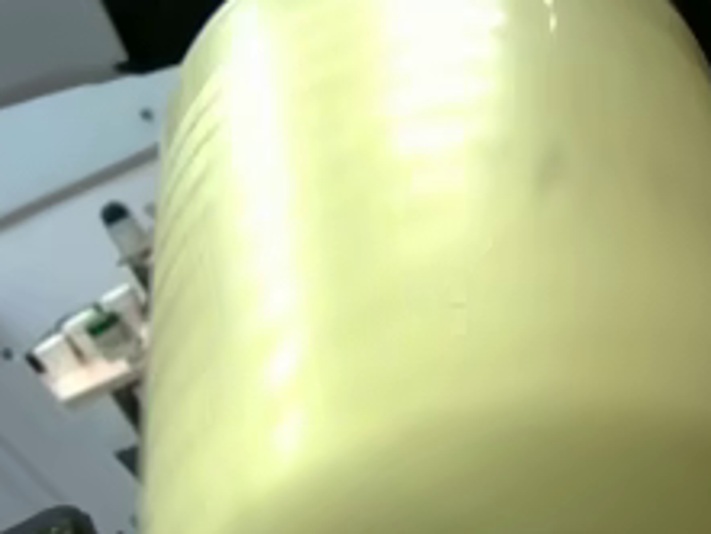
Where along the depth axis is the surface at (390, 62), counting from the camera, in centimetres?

10.0 centimetres

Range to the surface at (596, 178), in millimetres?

87 millimetres

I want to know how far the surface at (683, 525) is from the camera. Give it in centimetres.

6.8 centimetres

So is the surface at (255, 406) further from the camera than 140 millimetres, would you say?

nope

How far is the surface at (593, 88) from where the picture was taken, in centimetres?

9.8 centimetres

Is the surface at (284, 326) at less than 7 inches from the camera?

yep

